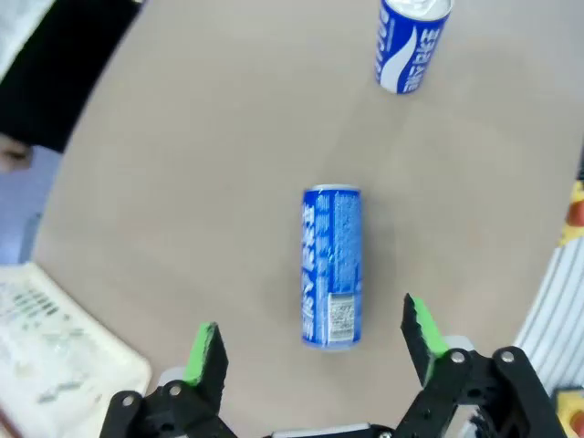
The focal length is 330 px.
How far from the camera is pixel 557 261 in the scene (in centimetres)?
38.7

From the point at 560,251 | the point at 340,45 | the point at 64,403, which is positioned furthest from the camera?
the point at 560,251

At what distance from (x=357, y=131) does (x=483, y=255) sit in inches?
6.91

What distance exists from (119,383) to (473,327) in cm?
36.4

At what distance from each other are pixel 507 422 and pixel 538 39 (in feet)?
1.420

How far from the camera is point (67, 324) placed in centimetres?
31.8

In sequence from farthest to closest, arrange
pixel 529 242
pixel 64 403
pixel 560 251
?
pixel 560 251 → pixel 529 242 → pixel 64 403

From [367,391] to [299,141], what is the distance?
26.0cm

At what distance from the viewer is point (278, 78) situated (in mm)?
331

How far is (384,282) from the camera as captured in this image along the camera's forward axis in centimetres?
30.3

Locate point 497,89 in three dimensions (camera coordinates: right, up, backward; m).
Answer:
(0.223, 0.147, -0.292)

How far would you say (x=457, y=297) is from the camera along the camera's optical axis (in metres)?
0.291

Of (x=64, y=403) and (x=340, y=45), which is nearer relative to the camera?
(x=64, y=403)

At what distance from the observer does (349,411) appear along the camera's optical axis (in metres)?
0.301

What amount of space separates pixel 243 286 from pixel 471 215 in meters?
0.238

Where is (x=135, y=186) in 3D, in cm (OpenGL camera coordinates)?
(-18.2, 4.5, -35.2)

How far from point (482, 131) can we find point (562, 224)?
0.448 feet

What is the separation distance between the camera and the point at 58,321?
312 mm

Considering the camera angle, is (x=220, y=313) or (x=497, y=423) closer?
(x=497, y=423)

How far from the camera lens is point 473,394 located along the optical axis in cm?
8.5

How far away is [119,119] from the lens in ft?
1.186

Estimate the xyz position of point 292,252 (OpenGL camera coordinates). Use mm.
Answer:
(0, -26, -319)

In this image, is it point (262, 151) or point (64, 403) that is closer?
point (64, 403)
